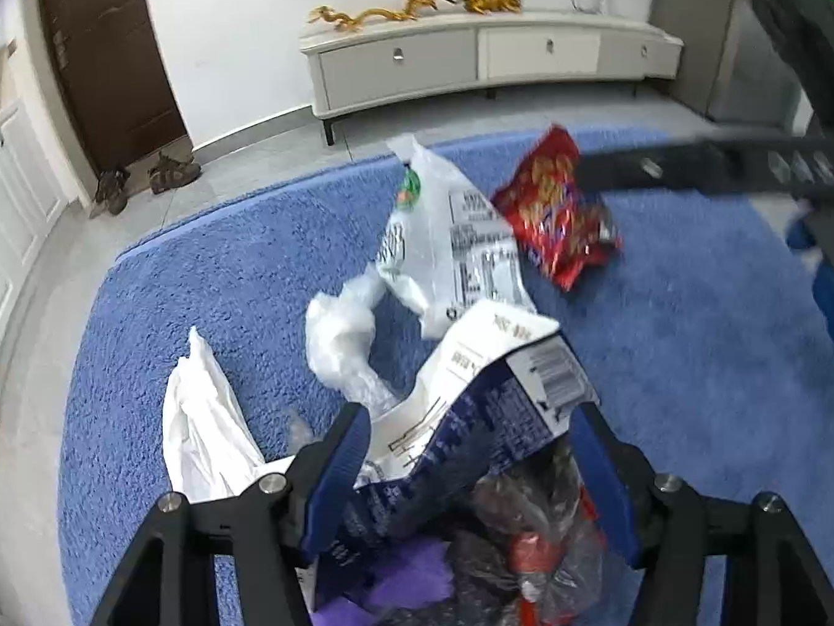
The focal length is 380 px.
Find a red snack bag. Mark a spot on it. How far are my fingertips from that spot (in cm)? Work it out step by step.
Where the fingertips would meet: at (469, 407), depth ~ 13.1 cm
Red snack bag: at (556, 214), depth ~ 19.6 cm
Forward = object depth - fingertip depth = 19.6 - 13.1 = 6.5 cm
Right of the fingertips ~ 4.7 cm
Down from the fingertips ~ -8.6 cm
Straight-line distance = sqrt(forward**2 + right**2 + down**2) = sqrt(6.5**2 + 4.7**2 + (-8.6)**2) = 11.8 cm
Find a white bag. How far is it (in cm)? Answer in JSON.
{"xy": [199, 436], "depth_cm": 14.5}
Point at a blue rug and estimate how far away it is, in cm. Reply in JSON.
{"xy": [692, 337], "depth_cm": 19.8}
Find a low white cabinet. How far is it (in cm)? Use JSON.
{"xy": [476, 60], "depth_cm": 123.5}
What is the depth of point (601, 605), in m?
0.116
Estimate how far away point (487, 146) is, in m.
0.319
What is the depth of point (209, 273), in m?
0.231
